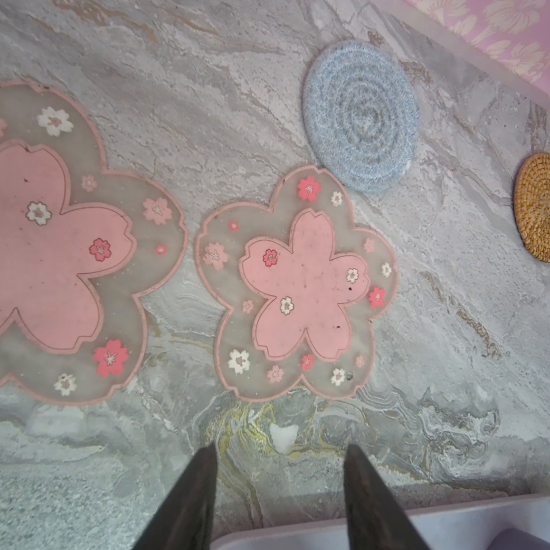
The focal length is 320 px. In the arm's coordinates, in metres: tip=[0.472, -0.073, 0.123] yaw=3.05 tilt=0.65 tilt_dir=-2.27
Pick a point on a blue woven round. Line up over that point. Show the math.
Blue woven round: pixel (361, 117)
Where the gripper would land: (204, 380)
Offset right in the image ~ 0.112 m
Offset up in the image ~ 0.172 m
Image right, in the arm's axes = (cos(yaw), sin(yaw)) = (cos(3.05), sin(3.05)) = (-0.996, 0.091)
Image up, in the arm's axes = (-sin(yaw), cos(yaw)) = (-0.091, -0.996)
Move = offset right * image right + offset up * image up = 0.112 * (-0.996, 0.091) + 0.172 * (-0.091, -0.996) = (-0.127, -0.161) m
New position = tip + move = (0.472, -0.073) + (-0.127, -0.161) = (0.345, -0.234) m
Distance to move = sqrt((-0.127)**2 + (-0.161)**2) = 0.205 m
Lined up before the move (within 0.02 m)? 0.205 >= 0.02, so no
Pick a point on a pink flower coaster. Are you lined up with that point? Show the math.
Pink flower coaster: pixel (301, 274)
Where the gripper would land: (204, 380)
Offset right in the image ~ 0.066 m
Offset up in the image ~ 0.061 m
Image right, in the arm's axes = (cos(yaw), sin(yaw)) = (cos(3.05), sin(3.05)) = (-0.996, 0.091)
Image up, in the arm's axes = (-sin(yaw), cos(yaw)) = (-0.091, -0.996)
Move = offset right * image right + offset up * image up = 0.066 * (-0.996, 0.091) + 0.061 * (-0.091, -0.996) = (-0.071, -0.055) m
New position = tip + move = (0.472, -0.073) + (-0.071, -0.055) = (0.401, -0.128) m
Distance to move = sqrt((-0.071)**2 + (-0.055)**2) = 0.090 m
Lined up (within 0.02 m)? 0.090 >= 0.02, so no
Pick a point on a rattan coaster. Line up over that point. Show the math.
Rattan coaster: pixel (545, 188)
Where the gripper would land: (204, 380)
Offset right in the image ~ 0.347 m
Offset up in the image ~ 0.152 m
Image right, in the arm's axes = (cos(yaw), sin(yaw)) = (cos(3.05), sin(3.05)) = (-0.996, 0.091)
Image up, in the arm's axes = (-sin(yaw), cos(yaw)) = (-0.091, -0.996)
Move = offset right * image right + offset up * image up = 0.347 * (-0.996, 0.091) + 0.152 * (-0.091, -0.996) = (-0.359, -0.120) m
New position = tip + move = (0.472, -0.073) + (-0.359, -0.120) = (0.113, -0.193) m
Distance to move = sqrt((-0.359)**2 + (-0.120)**2) = 0.379 m
Lined up before the move (within 0.02 m)? 0.379 >= 0.02, so no
